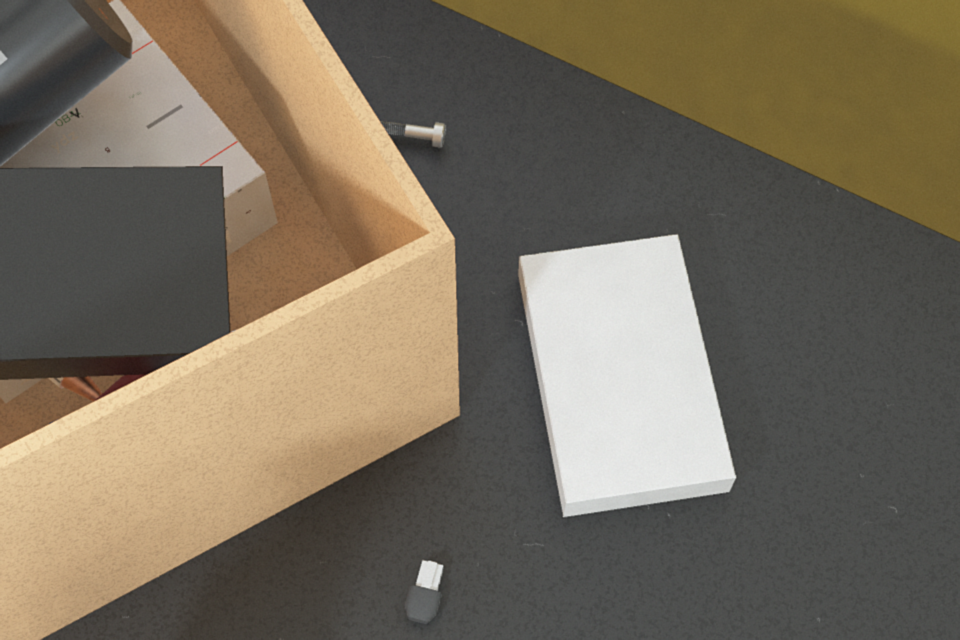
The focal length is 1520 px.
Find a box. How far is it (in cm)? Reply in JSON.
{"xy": [624, 376], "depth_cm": 86.4}
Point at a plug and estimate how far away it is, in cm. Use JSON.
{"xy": [425, 593], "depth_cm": 82.6}
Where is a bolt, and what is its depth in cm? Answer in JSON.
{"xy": [418, 132], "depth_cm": 95.0}
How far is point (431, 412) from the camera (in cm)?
85.4
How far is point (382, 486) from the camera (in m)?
0.86
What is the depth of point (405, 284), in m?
0.70
